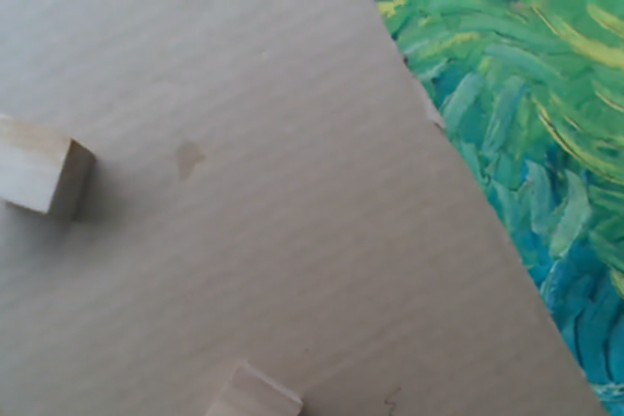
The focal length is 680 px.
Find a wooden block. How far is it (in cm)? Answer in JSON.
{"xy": [33, 168], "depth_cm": 25.7}
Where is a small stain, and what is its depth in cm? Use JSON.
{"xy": [192, 156], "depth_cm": 29.1}
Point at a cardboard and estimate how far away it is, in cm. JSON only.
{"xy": [282, 241], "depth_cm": 29.2}
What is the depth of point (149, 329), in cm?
28.7
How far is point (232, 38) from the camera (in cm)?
29.4
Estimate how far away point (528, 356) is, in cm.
29.9
